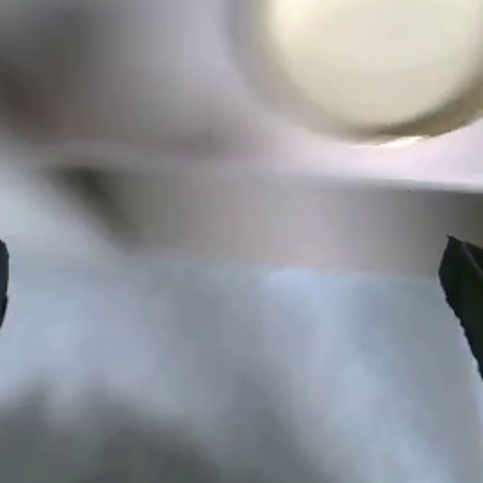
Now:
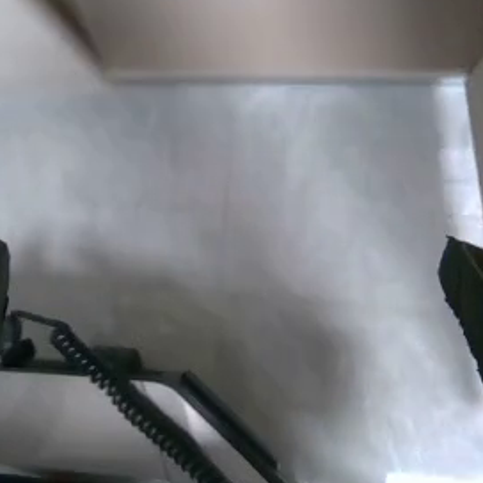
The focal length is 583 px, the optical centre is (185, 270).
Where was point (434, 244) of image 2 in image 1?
[462, 440]
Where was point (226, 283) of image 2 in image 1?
[243, 465]
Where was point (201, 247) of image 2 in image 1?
[218, 424]
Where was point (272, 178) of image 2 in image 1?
[296, 356]
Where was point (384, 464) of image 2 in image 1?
out of view
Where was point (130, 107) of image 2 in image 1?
[151, 268]
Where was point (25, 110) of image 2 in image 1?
[39, 261]
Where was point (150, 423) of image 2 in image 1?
out of view
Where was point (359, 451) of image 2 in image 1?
out of view
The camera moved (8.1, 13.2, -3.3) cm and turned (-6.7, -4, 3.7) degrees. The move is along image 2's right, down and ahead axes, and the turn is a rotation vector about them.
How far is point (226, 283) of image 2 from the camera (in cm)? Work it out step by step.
Match in image 1: (243, 465)
Lens distortion: small
Without the rotation = (243, 465) rotated by (6.7, 4, -3.7) degrees = (292, 388)
Parallax in y = 388 - 283 = 105 px
Pixels from centre = 388 - 270 = 118 px
Depth = (focal length × move down - pixels from centre × move ahead) / parallax = (583 × 13.2 - 118 × (-3.3)) / 105 = (7695.6 - (-389.4)) / 105 = 8085 / 105 = 77.0 cm
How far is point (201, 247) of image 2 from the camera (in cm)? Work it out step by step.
Match in image 1: (218, 424)
Lens distortion: small
Without the rotation = (218, 424) rotated by (6.7, 4, -3.7) degrees = (265, 350)
Parallax in y = 350 - 247 = 103 px
Pixels from centre = 350 - 270 = 80 px
Depth = (focal length × move down - pixels from centre × move ahead) / parallax = (583 × 13.2 - 80 × (-3.3)) / 103 = (7695.6 - (-264)) / 103 = 7959.6 / 103 = 77.3 cm
